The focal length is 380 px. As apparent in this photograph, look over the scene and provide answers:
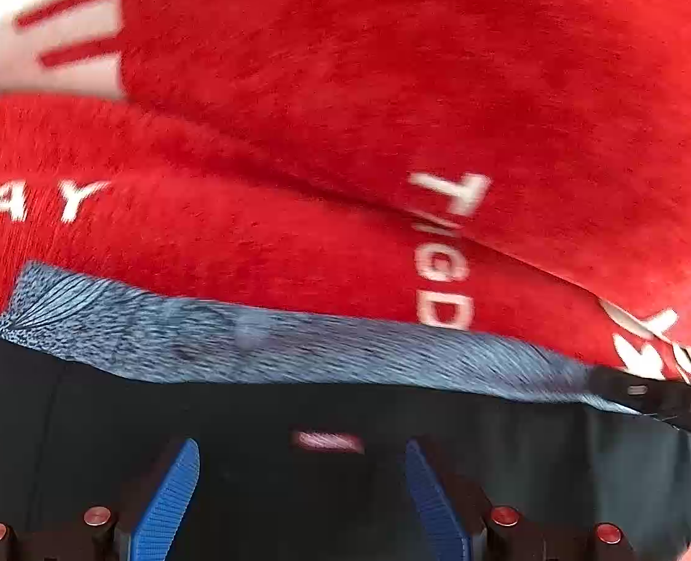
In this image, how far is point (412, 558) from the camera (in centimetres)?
12.4

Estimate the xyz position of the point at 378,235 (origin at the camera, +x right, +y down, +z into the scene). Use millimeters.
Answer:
(18, -25, 206)

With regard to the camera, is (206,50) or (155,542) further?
(206,50)

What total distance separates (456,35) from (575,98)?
0.068m

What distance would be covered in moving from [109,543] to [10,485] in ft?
0.293

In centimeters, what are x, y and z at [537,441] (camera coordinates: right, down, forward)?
(10.5, 8.0, 16.9)

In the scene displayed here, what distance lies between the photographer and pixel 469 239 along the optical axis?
0.224 metres

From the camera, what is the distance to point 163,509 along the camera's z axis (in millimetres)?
73

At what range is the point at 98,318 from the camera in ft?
0.425

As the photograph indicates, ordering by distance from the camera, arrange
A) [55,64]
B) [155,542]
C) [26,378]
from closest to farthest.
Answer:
[155,542] < [26,378] < [55,64]

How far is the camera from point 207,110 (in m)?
0.181

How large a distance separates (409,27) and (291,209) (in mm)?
112

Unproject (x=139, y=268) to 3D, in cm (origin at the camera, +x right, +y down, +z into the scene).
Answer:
(-9.0, -0.8, 15.0)

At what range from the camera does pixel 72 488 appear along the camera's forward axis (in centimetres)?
9.9

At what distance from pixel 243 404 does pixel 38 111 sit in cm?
20.7

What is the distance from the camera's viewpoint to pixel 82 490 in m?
0.101

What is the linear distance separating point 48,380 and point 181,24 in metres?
0.182

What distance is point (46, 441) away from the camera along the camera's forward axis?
0.338ft

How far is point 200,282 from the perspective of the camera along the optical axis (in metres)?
0.160

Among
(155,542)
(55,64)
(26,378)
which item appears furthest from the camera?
(55,64)

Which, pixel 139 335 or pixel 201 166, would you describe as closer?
pixel 139 335

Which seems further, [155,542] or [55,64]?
[55,64]

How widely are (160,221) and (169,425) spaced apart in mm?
94
